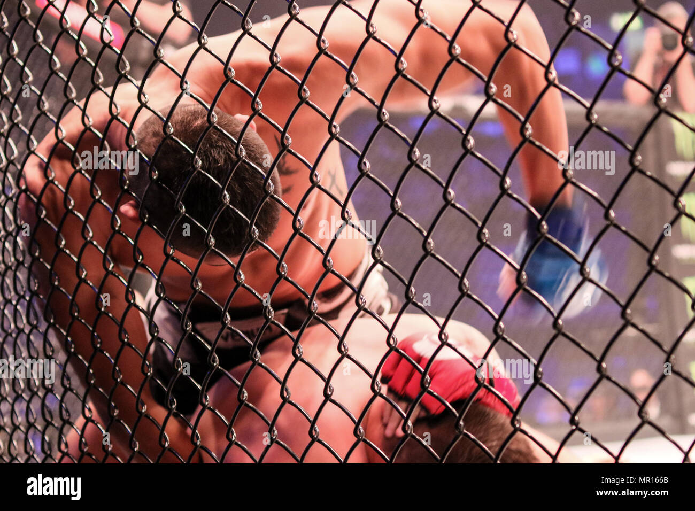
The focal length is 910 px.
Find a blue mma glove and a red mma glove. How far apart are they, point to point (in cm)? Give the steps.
Blue mma glove: at (558, 263), depth ≈ 116.3 cm
Red mma glove: at (443, 376), depth ≈ 117.7 cm
Offset across the image ≈ 20.5 cm
Depth offset = 117.7 − 116.3 = 1.4 cm
Distance = √(offset across the image² + depth offset²) = √(20.5² + 1.4²) = 20.5 cm
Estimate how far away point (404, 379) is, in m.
1.177
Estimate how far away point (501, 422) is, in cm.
114.4
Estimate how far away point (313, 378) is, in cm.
144.3
